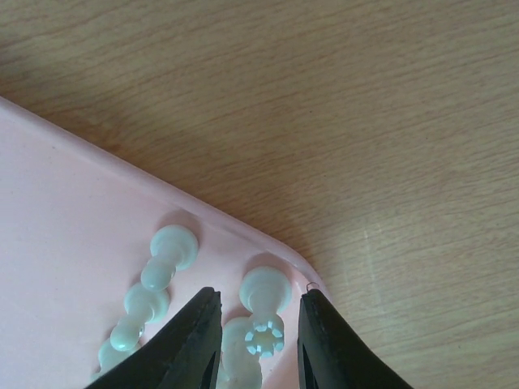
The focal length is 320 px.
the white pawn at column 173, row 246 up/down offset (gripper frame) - 0.010 metres up
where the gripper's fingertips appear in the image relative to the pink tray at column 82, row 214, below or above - Below
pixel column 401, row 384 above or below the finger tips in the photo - Below
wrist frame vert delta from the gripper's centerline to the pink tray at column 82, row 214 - 0.019 metres up
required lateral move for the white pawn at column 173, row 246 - Left
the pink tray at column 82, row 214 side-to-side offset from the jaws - 0.062 metres left
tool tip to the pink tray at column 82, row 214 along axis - 0.022 metres
